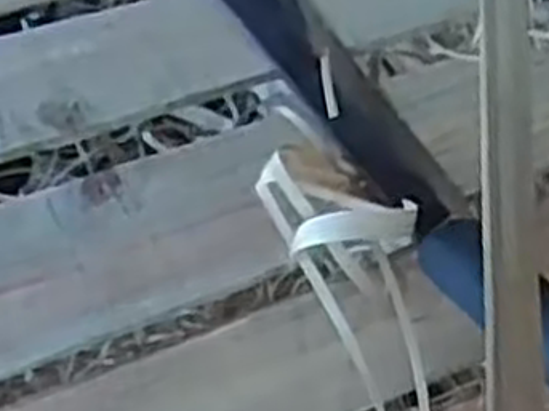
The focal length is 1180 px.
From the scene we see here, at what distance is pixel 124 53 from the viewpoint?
0.595 meters

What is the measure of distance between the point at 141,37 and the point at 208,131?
0.272ft

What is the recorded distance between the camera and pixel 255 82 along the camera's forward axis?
56.8 centimetres

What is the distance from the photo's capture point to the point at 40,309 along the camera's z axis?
0.480 meters

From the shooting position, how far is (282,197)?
0.478m

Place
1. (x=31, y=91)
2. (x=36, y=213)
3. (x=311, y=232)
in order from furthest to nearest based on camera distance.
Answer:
(x=31, y=91) → (x=36, y=213) → (x=311, y=232)

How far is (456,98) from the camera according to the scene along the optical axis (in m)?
0.554

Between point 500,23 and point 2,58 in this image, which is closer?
point 500,23

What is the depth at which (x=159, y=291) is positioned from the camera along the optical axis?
48.6 centimetres

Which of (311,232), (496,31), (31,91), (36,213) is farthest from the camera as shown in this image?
(31,91)

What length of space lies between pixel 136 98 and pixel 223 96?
0.042 meters

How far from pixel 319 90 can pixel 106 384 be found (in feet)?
0.570

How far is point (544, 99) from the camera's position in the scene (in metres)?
0.554

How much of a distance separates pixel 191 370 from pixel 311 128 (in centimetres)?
12.4

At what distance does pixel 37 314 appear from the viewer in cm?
47.9

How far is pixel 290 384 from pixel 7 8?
26.2cm

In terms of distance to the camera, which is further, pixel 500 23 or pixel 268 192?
pixel 268 192

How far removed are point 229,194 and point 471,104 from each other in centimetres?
12.4

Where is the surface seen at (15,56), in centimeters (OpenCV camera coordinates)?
(-12.9, -7.4, 60.1)

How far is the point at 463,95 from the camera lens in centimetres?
55.5

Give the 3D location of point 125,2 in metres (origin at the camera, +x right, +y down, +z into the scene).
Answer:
(-0.078, -0.106, 0.627)

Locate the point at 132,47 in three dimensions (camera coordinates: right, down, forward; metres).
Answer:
(-0.071, -0.079, 0.598)
